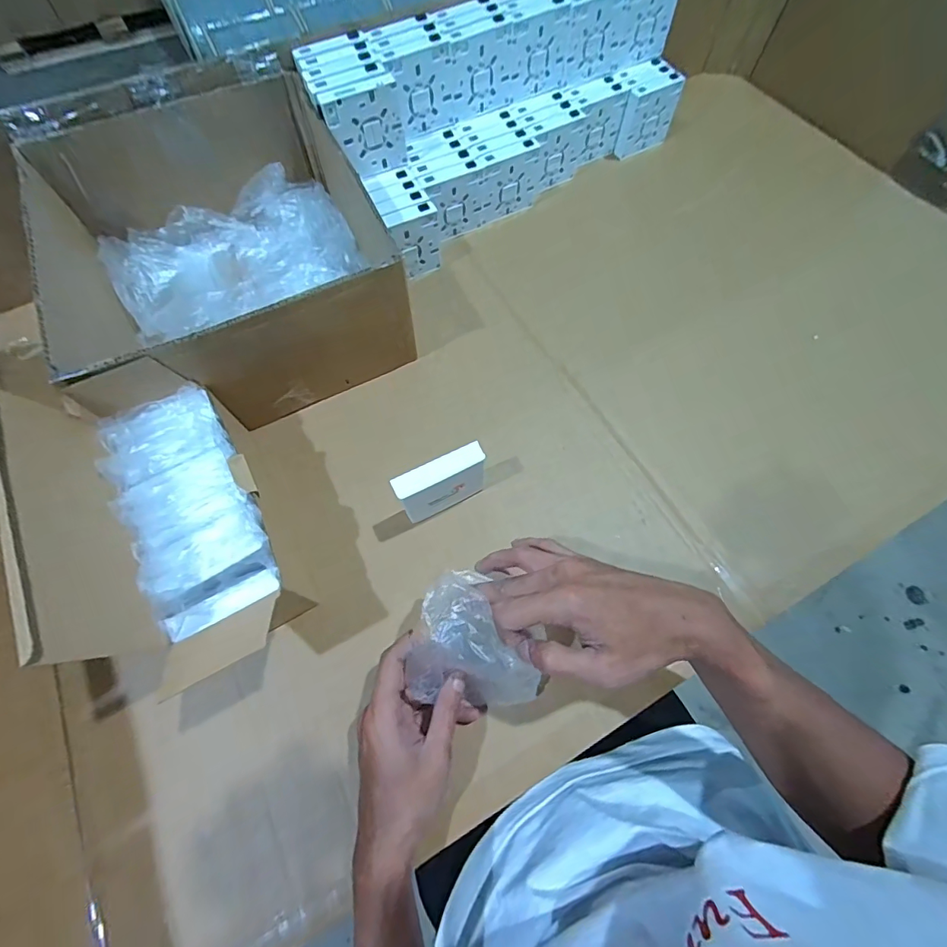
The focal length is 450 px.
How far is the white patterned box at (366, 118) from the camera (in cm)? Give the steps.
Edge pixels: (355, 82), (379, 173)
Real span: about 10.8 cm
Span in the image = sqrt((379 - 355)^2 + (173 - 82)^2) = 94 px
Depth = focal length * real span / span in the image = 450 * 10.8 / 94 = 51.7 cm
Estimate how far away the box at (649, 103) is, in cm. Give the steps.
Edge pixels: (656, 59), (643, 152)
Real span: about 14.2 cm
Span in the image = sqrt((656 - 643)^2 + (152 - 59)^2) = 94 px
Depth = focal length * real span / span in the image = 450 * 14.2 / 94 = 68.0 cm
